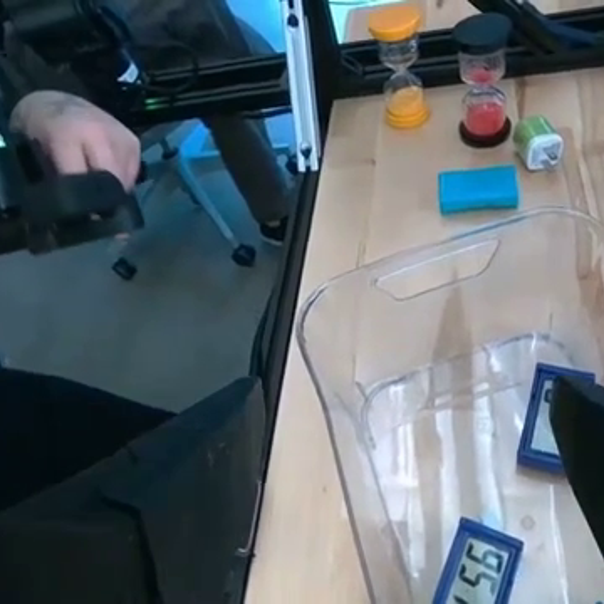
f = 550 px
Cropping away the half of the image without the red-sand hourglass located at (480, 32), which half would be kept, left or right?

Right.

Suppose someone nudged the red-sand hourglass located at (480, 32) closer to the gripper. In the camera's view, would it shift left or right?

Left.

